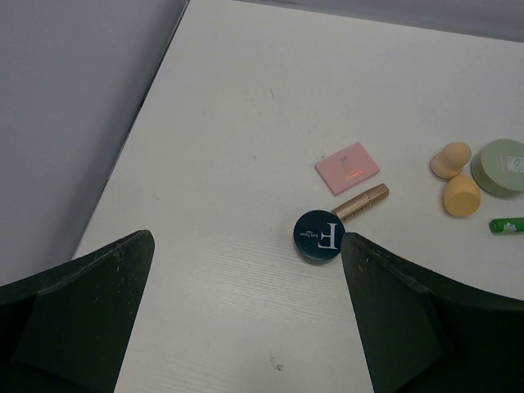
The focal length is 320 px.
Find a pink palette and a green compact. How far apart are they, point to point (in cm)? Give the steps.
Pink palette: at (342, 169), depth ~ 43.5 cm
Green compact: at (497, 165), depth ~ 40.6 cm
Gap in the image plane ~ 19.3 cm
Depth gap = 43.5 - 40.6 = 2.9 cm
Total distance = sqrt(gap in the image plane**2 + depth gap**2) = sqrt(19.3**2 + 2.9**2) = 19.5 cm
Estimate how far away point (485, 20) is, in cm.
52.8
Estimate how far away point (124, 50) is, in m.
0.468
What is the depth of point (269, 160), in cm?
45.2
